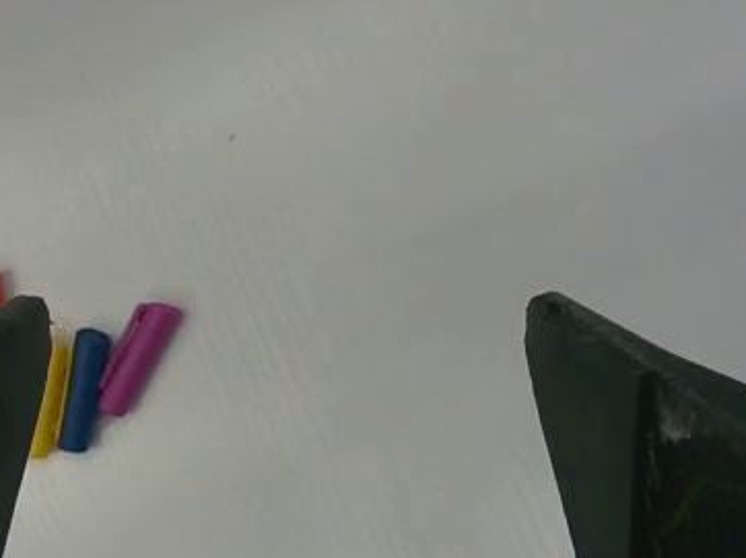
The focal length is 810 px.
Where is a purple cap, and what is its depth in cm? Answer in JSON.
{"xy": [151, 324], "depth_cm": 27.8}
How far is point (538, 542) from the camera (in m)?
0.267
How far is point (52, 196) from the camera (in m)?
0.293
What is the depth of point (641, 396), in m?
0.101
